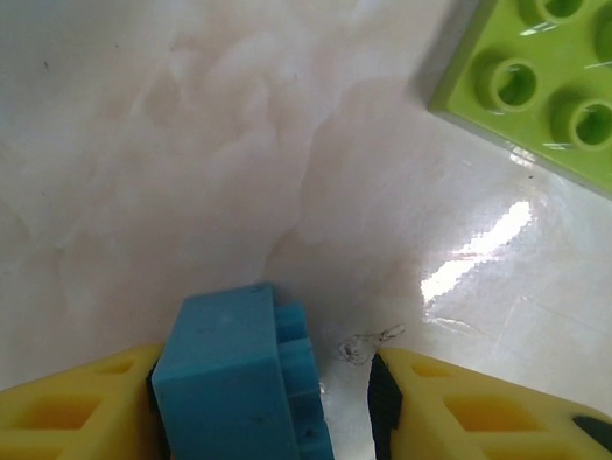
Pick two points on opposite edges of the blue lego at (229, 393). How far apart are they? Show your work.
Real size ≈ 2.5 cm
Edge pixels: (159, 407), (317, 376)
Apparent size = sqrt((317 - 159)^2 + (407 - 376)^2) = 161 px
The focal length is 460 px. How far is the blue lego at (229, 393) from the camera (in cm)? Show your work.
Distance = focal length * real size / apparent size = 460 * 2.5 / 161 = 7.1 cm
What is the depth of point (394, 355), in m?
0.085
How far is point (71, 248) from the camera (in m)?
0.096
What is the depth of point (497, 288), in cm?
9.9
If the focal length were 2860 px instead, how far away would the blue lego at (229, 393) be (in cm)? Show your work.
Distance = focal length * real size / apparent size = 2860 * 2.5 / 161 = 44.4 cm
